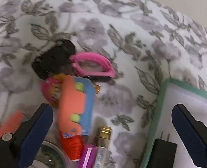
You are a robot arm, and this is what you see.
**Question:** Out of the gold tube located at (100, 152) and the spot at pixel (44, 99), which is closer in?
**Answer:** gold tube located at (100, 152)

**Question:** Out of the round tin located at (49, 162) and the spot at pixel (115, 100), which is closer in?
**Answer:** round tin located at (49, 162)

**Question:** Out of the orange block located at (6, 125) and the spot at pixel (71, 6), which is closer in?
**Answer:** orange block located at (6, 125)

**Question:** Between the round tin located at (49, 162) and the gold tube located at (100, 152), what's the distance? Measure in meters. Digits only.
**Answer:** 0.068

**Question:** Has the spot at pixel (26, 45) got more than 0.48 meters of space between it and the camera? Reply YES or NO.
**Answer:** NO

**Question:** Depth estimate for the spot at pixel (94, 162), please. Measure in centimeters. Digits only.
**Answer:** 18.0

